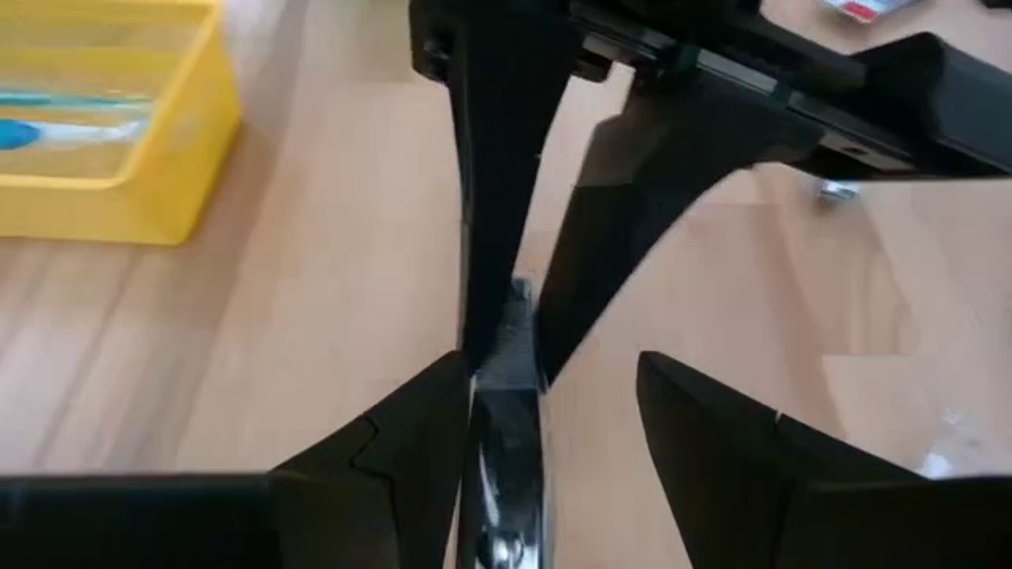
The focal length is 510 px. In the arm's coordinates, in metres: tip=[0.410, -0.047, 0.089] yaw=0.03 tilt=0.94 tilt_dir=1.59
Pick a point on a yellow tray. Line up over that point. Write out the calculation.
Yellow tray: pixel (138, 48)
Going straight down, the gripper lands at: (537, 483)
Offset right in the image ≈ -0.196 m
Offset up in the image ≈ 0.199 m
Image right, in the arm's axes = (cos(yaw), sin(yaw)) = (cos(0.03), sin(0.03)) = (1.000, 0.030)
Image up, in the arm's axes = (-sin(yaw), cos(yaw)) = (-0.030, 1.000)
Move = offset right × image right + offset up × image up = -0.196 × (1.000, 0.030) + 0.199 × (-0.030, 1.000) = (-0.202, 0.193) m
Goal = tip + move = (0.410, -0.047) + (-0.202, 0.193) = (0.208, 0.146) m
Length of the move = √((-0.202)² + 0.193²) = 0.279 m
Lined up to begin with (within 0.02 m)? 0.279 ≥ 0.02, so no
